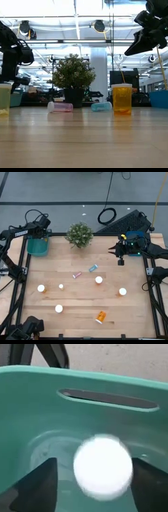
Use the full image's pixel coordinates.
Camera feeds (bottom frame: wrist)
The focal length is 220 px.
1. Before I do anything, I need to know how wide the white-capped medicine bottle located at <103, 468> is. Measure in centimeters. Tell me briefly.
I'd put it at 2.6cm.
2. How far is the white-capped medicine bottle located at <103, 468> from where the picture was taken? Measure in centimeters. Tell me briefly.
That's 9.6cm.
